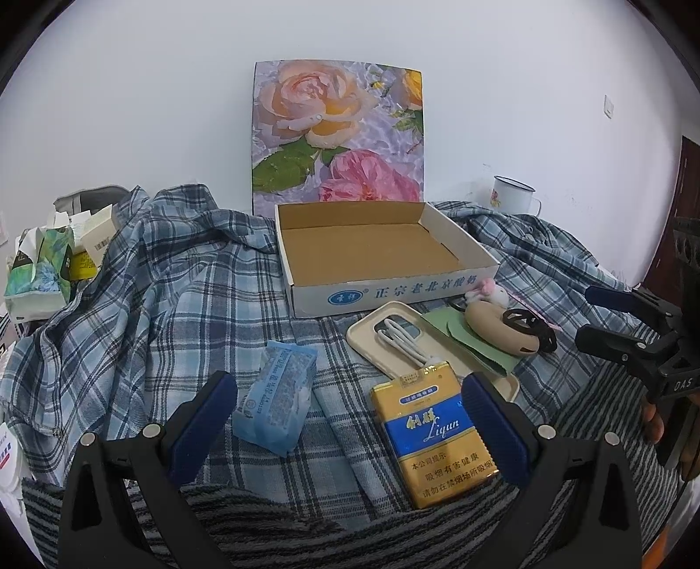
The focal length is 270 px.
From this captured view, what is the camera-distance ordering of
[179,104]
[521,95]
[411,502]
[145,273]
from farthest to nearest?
[521,95]
[179,104]
[145,273]
[411,502]

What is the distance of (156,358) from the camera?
0.618ft

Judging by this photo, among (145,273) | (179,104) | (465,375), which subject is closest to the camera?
(465,375)

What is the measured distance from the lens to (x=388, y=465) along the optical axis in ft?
0.446

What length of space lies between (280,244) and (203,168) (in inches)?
12.48

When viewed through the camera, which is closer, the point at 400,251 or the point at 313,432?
the point at 313,432

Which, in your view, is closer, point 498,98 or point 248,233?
point 248,233

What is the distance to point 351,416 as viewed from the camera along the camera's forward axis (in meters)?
0.165

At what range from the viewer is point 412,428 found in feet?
0.461

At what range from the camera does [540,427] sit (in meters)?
0.059

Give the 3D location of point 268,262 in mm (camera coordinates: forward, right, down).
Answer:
(323, -100, -28)

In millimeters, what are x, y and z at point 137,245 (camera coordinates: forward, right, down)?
(237, -244, -47)

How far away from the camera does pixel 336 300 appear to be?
23.7cm

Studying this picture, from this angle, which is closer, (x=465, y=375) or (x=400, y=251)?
(x=465, y=375)

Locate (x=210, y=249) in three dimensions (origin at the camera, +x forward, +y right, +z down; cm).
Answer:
(33.3, -19.1, -4.9)

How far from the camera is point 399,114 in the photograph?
40.1cm

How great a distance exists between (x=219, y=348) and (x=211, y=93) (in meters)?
0.446

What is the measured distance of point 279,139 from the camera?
0.379 metres

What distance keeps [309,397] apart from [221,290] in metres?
0.153

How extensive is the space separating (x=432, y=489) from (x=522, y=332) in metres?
0.154

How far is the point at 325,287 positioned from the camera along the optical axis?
223mm

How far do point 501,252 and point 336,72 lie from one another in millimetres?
403

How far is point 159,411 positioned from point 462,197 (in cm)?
70.6
